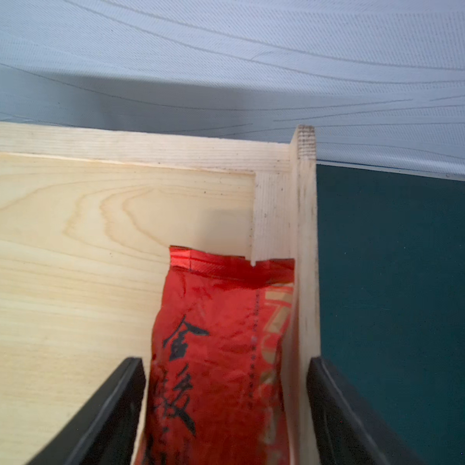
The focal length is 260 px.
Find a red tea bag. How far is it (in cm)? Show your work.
Position in the image: (216, 419)
Edge pixels: (152, 355), (280, 359)
Span in pixels = √((280 − 152)² + (359 − 355)²) = 128 px
Physical span ≈ 4.5 cm
Depth = focal length × physical span ÷ span in pixels = 260 × 4.5 ÷ 128 = 9.1 cm
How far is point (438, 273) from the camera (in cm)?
34.8
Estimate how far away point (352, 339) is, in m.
0.322
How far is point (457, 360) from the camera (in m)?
0.315
